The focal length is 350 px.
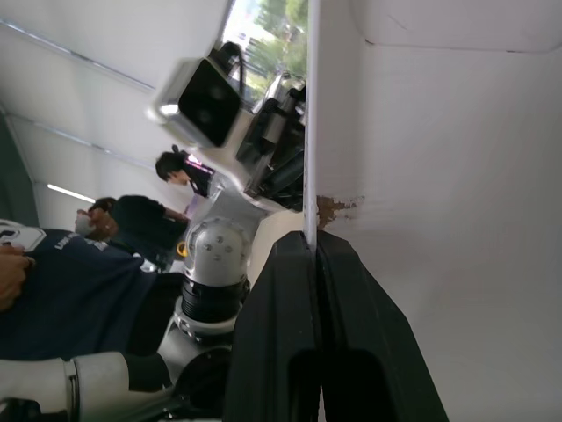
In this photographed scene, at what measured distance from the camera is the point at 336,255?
0.076 metres

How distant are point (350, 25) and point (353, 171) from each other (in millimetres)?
52

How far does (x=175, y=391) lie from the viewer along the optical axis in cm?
29.4

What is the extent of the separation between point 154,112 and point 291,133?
0.262ft

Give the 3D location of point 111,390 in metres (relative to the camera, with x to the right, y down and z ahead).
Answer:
(-0.131, 0.144, 0.274)

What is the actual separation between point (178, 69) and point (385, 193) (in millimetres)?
148

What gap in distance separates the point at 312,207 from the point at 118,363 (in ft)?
0.912

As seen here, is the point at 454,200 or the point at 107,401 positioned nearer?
the point at 454,200

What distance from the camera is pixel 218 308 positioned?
0.973 feet

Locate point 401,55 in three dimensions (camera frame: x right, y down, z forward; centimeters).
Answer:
(4.5, -5.5, 12.3)

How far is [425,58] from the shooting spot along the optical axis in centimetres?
12.7

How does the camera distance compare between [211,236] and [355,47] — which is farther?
[211,236]

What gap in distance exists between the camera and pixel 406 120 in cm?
11.7

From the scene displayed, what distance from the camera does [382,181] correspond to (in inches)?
4.44

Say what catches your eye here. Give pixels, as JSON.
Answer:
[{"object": "person", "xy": [133, 229]}]

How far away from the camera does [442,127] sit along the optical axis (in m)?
0.120

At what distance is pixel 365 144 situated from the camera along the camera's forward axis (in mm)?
113
